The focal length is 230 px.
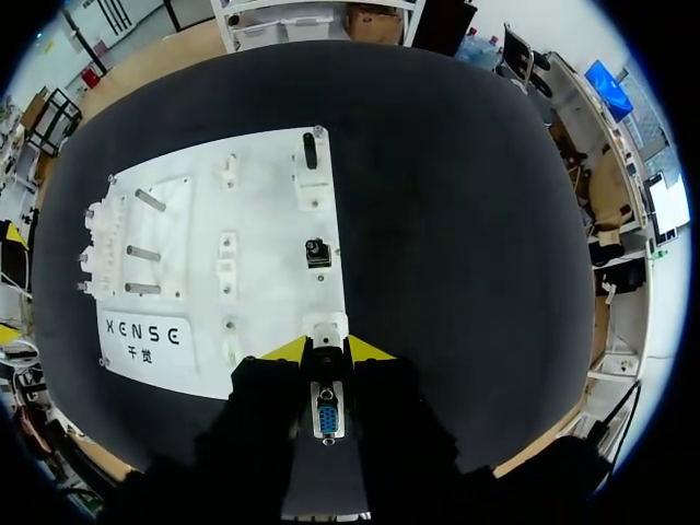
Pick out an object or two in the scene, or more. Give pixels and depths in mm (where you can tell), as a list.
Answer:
- multi-pin plug (326, 421): 84 mm
- white socket block (326, 328)

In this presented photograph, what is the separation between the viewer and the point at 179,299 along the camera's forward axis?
0.167 metres

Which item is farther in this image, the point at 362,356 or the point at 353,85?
the point at 353,85

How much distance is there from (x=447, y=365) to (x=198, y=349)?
8.84 inches

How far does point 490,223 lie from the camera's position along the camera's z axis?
20.6 centimetres

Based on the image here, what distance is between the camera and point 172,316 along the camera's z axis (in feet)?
0.548

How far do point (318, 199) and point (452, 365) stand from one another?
0.192 metres

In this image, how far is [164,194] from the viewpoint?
0.601 feet

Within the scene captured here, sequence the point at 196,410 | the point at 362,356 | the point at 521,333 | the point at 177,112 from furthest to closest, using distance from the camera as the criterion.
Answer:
the point at 177,112 > the point at 521,333 > the point at 196,410 > the point at 362,356

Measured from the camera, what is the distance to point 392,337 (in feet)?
0.597

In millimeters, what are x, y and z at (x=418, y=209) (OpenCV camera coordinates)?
(75, -43, 203)

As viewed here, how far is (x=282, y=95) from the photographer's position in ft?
0.729

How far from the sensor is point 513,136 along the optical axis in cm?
23.8

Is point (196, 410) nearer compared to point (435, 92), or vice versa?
point (196, 410)

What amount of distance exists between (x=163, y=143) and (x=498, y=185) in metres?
0.414

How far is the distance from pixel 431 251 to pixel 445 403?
150mm

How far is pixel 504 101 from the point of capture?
25.5cm

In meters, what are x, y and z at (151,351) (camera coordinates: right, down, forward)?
(-0.183, 0.094, 0.158)
